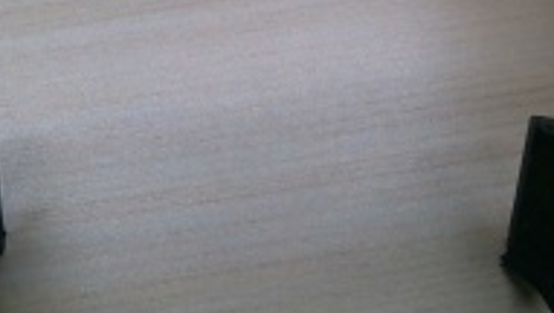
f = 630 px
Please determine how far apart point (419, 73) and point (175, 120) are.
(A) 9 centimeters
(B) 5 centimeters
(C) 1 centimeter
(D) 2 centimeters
(B)
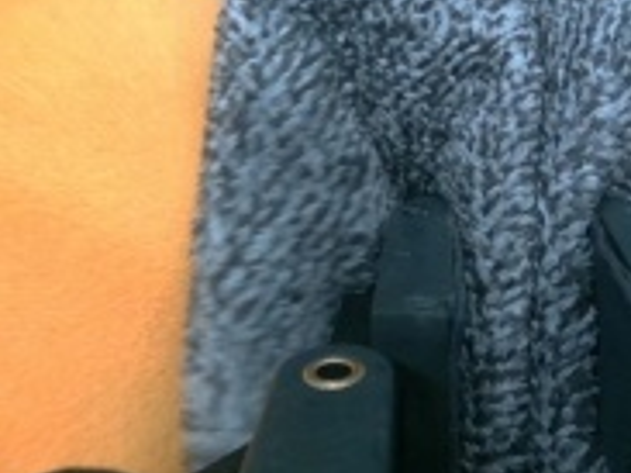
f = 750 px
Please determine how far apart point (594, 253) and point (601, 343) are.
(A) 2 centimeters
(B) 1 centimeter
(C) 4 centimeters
(B)
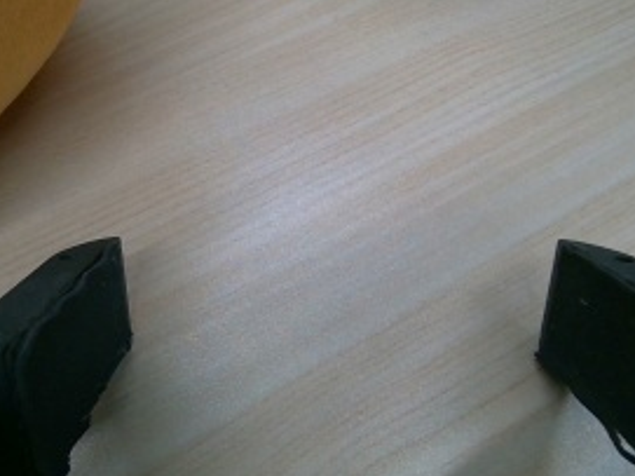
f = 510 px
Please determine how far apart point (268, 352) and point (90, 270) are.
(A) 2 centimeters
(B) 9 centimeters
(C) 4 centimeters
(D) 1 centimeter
(C)
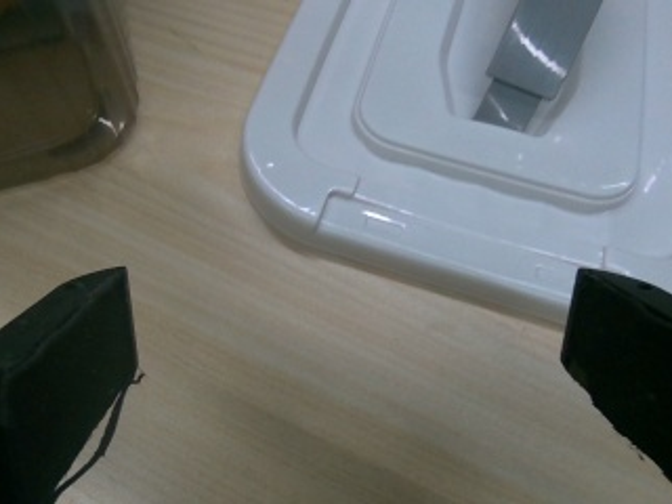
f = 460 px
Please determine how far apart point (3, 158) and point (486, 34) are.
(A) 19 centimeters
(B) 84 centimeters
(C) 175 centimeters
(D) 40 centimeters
(A)
